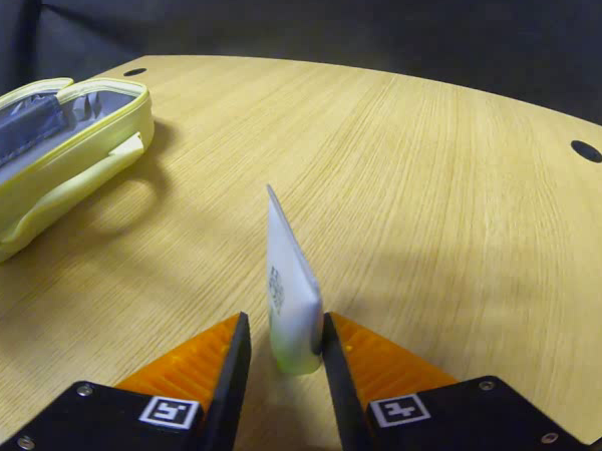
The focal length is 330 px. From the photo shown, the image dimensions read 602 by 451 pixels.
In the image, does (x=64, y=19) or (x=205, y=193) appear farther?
(x=64, y=19)

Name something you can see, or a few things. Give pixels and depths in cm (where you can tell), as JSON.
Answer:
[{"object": "small pale-yellow suitcase", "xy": [36, 162], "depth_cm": 19.4}, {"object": "smaller tube", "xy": [290, 293]}]

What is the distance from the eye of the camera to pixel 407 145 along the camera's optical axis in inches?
13.05

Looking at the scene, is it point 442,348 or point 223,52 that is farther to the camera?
point 223,52

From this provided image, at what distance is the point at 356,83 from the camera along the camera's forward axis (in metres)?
0.458

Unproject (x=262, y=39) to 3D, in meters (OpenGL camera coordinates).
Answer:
(-0.068, 0.409, -0.547)

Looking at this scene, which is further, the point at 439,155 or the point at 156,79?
the point at 156,79

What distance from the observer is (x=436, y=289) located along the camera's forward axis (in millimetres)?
210

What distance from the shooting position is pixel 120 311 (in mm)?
199

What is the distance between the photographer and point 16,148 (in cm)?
29.1

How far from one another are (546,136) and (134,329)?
1.713ft

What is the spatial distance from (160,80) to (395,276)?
56.6 centimetres

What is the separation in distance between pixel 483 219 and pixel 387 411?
0.228 meters

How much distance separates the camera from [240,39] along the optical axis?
1.847 ft

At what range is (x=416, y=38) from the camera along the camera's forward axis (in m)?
0.427

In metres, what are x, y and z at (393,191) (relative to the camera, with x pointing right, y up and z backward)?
(0.082, 0.033, -0.282)

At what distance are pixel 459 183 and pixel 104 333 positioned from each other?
0.322 metres

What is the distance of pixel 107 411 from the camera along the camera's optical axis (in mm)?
64
